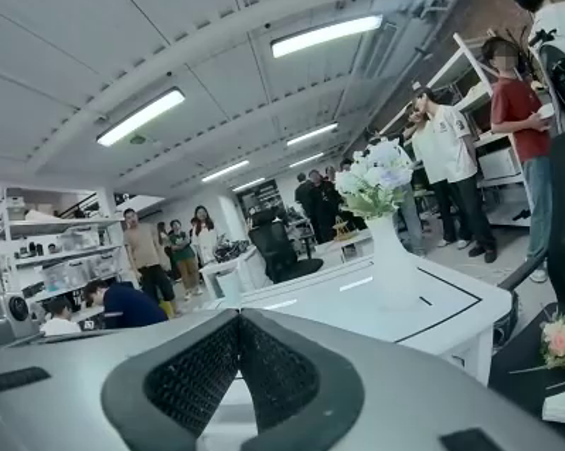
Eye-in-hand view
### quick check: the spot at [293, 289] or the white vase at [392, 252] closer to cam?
The white vase at [392, 252]

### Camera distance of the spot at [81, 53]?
~94 centimetres

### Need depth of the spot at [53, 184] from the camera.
~221 centimetres

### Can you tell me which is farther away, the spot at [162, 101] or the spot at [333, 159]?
The spot at [333, 159]

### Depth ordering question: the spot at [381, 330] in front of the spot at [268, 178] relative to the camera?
Yes

